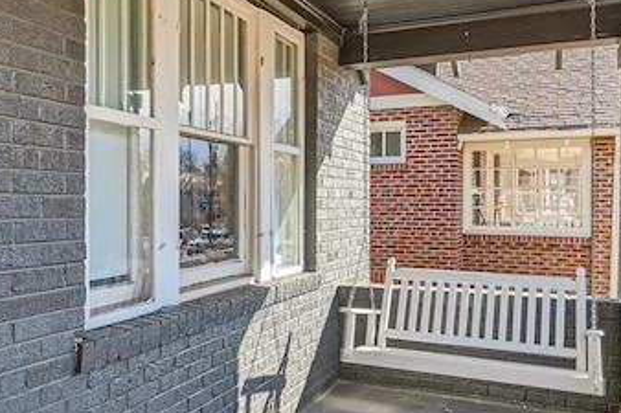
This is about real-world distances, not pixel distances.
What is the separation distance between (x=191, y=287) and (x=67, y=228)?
134 centimetres

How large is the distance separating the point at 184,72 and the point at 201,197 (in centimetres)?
73

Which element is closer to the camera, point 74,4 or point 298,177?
point 74,4

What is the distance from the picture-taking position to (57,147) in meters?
2.38

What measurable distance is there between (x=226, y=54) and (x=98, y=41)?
1.33m

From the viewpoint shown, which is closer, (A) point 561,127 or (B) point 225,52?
(B) point 225,52

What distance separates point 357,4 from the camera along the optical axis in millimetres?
4931

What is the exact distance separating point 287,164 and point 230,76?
3.24ft

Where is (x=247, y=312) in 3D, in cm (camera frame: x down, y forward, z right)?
(64, 393, -39)

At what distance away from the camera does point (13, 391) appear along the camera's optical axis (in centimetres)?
217

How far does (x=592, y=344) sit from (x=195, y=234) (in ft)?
8.24

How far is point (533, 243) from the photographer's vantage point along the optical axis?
996cm

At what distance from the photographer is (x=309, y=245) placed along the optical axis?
5.09 metres

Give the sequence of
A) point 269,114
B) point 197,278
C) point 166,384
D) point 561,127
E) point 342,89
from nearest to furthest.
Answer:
point 166,384
point 197,278
point 269,114
point 342,89
point 561,127

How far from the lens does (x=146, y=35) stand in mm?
3159

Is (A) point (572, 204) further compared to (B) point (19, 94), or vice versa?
(A) point (572, 204)

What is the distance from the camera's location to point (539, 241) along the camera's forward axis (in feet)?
32.6

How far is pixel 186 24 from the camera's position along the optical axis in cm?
360

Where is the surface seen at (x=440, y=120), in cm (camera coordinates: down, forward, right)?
(-128, 1012, 187)

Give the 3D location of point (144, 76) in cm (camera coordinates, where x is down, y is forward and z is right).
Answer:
(-64, 315, -82)

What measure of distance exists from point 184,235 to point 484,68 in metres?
8.59

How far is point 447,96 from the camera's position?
379 inches

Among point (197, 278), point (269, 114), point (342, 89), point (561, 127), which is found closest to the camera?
point (197, 278)
